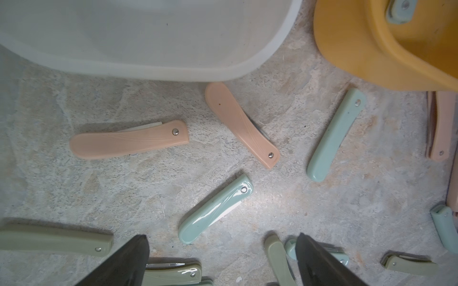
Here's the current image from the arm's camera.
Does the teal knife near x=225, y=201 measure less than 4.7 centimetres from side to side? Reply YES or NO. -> YES
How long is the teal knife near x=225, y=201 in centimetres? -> 9.3
